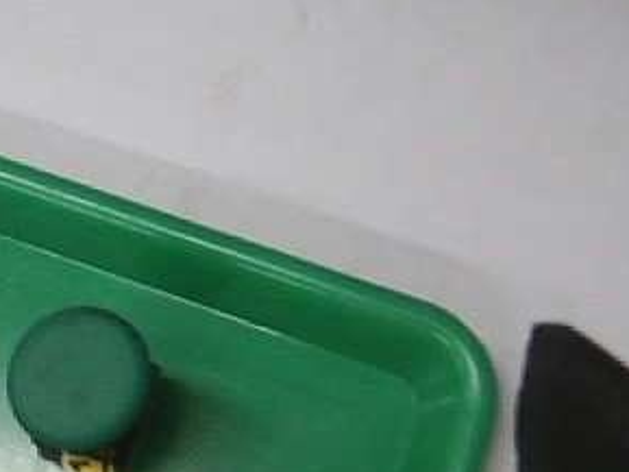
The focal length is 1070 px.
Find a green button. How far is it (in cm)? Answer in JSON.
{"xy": [79, 368], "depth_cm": 28.4}
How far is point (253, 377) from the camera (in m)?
0.358
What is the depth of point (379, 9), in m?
0.414
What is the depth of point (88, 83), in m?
0.403
